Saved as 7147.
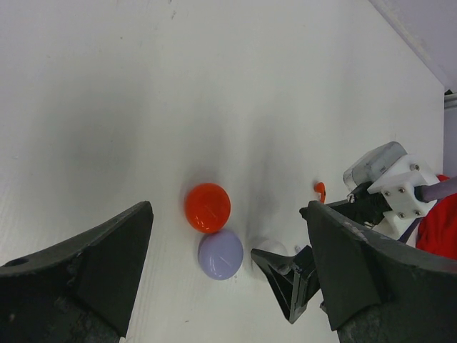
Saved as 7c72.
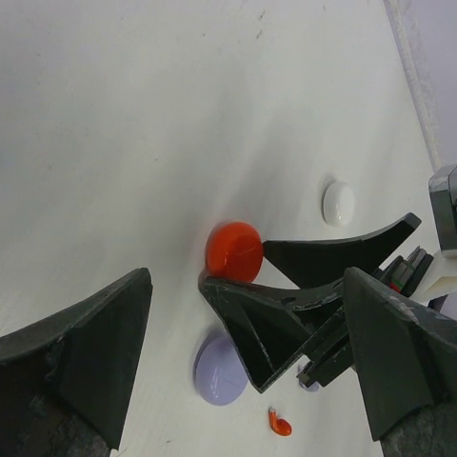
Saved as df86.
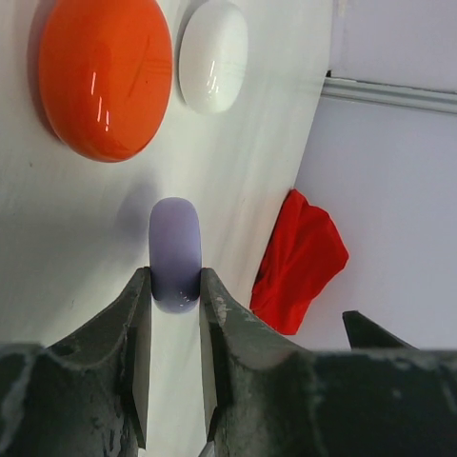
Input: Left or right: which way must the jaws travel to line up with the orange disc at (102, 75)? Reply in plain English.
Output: Left for the orange disc at (102, 75).
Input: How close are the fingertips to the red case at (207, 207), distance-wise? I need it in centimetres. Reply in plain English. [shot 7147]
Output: 11.9 cm in a straight line.
